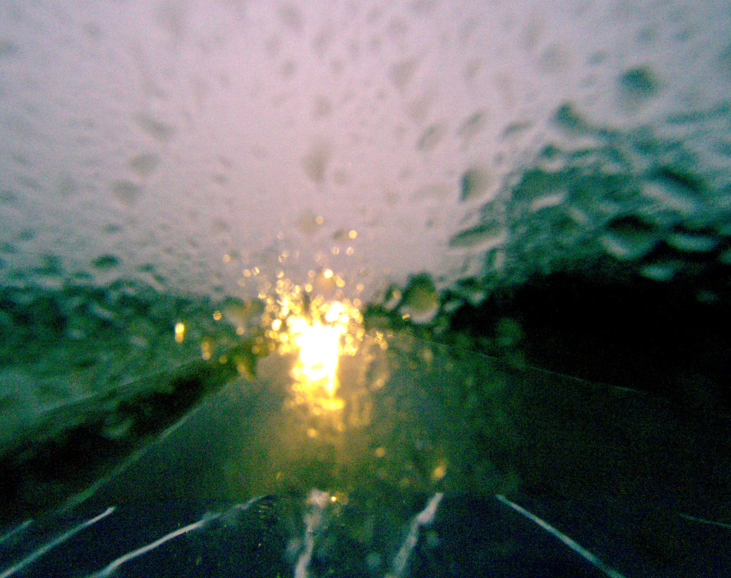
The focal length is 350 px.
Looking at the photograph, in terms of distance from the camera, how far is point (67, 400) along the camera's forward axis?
56.2 ft

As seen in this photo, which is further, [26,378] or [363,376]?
[26,378]

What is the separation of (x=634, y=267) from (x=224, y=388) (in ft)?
47.3

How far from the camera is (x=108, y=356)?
122 ft

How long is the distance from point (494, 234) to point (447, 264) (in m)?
23.2

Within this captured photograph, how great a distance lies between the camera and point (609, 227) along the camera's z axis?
20202mm

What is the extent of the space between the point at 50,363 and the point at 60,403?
2179 cm

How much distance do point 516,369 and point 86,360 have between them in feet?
136

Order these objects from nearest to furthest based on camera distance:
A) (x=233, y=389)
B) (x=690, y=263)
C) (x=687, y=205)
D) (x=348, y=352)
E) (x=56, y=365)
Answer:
(x=233, y=389) → (x=690, y=263) → (x=348, y=352) → (x=687, y=205) → (x=56, y=365)

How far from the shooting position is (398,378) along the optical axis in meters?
8.92

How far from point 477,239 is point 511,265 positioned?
193 inches

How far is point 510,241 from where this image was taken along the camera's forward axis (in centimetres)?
2439

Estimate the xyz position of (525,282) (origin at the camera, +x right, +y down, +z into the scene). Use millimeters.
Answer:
(9259, -276, 22288)

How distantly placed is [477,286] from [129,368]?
1200 inches

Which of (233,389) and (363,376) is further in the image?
(363,376)

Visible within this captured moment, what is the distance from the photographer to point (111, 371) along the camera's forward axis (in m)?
26.8

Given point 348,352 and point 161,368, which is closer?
point 348,352

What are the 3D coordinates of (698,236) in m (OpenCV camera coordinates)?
(9.62, -1.43, 11.79)

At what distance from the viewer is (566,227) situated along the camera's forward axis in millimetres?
22594

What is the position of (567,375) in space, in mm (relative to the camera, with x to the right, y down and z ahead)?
(4909, 2187, 9227)

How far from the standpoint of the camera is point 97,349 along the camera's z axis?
4801 cm

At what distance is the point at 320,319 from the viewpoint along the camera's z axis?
2516cm

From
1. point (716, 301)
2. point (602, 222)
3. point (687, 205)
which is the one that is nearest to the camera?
point (716, 301)
